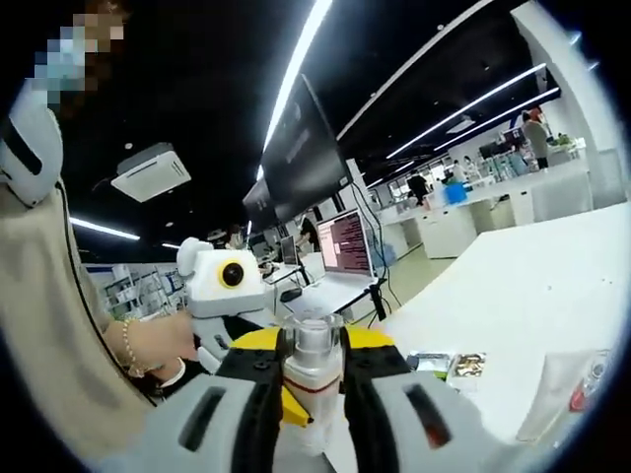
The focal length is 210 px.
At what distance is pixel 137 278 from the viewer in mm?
4262

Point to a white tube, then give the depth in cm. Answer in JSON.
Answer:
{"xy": [314, 382], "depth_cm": 8.6}

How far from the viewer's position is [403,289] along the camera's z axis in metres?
2.34

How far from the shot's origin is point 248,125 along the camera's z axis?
242.4cm

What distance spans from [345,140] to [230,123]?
8.517 feet

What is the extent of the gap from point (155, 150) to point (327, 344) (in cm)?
277.2

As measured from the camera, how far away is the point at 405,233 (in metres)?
3.81

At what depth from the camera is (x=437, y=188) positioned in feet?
8.29

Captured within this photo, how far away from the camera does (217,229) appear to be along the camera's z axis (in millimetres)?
5275

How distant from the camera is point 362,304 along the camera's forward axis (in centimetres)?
217.5

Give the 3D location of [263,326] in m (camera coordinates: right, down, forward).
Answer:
(-0.046, 0.084, 0.175)

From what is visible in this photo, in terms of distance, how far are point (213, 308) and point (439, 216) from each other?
2.93 metres

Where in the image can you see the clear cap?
[314, 340]

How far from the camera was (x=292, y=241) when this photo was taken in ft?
5.16

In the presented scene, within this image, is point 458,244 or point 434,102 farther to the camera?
point 434,102

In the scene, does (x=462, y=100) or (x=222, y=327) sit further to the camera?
(x=462, y=100)

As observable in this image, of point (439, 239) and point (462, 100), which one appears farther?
point (462, 100)

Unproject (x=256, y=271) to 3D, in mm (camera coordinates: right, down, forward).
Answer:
(-56, 35, 196)

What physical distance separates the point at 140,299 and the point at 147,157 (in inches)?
180.74
